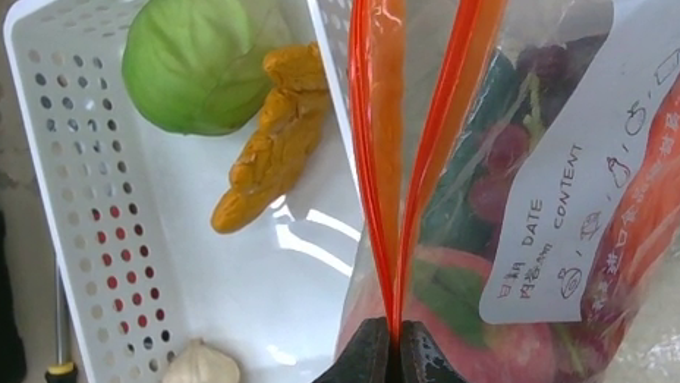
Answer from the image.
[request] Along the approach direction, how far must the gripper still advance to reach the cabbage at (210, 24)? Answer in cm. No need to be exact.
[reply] 22 cm
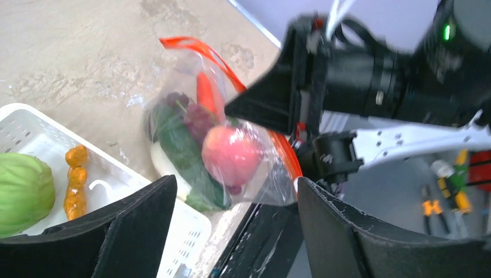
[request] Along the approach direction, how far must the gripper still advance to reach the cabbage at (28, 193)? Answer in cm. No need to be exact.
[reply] 6 cm
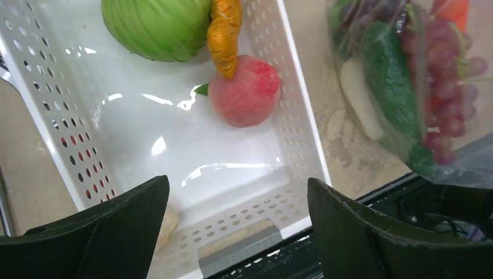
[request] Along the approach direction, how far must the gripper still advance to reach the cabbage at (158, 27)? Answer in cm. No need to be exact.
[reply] 11 cm
